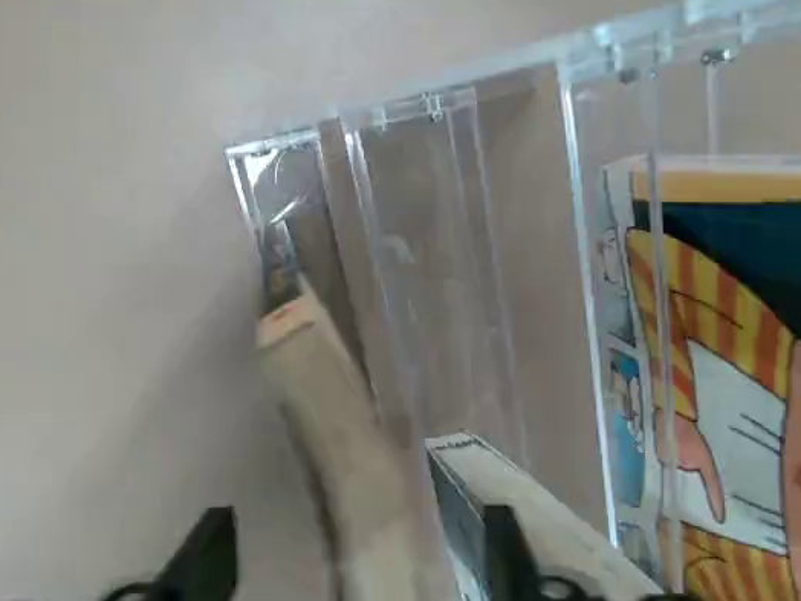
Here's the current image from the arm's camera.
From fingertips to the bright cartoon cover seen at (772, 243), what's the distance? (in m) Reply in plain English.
Right now, the bright cartoon cover seen at (772, 243) is 0.113 m from the gripper tips.
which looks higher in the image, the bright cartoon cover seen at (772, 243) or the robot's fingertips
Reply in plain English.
The bright cartoon cover seen at (772, 243) is higher in the image.
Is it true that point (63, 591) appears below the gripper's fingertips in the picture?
Yes.
